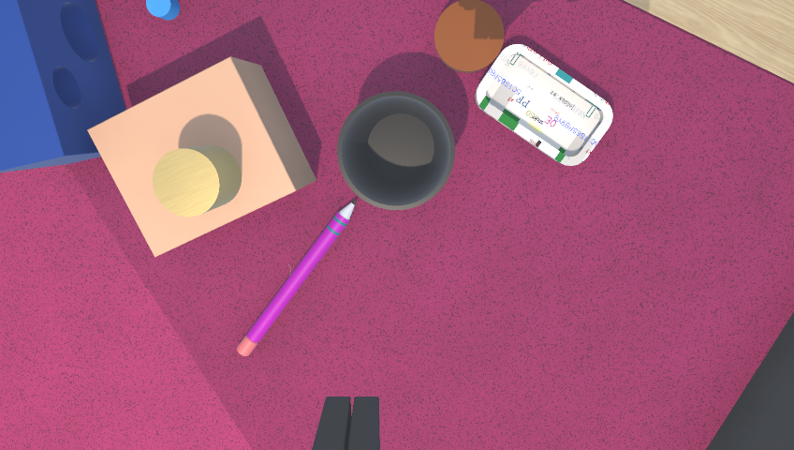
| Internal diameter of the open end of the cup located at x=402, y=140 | 7cm |
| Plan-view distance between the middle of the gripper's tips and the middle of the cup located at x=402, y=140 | 6cm |
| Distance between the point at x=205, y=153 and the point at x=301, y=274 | 13cm |
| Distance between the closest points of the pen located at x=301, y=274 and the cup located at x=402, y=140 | 2cm |
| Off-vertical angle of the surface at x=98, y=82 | 0° |
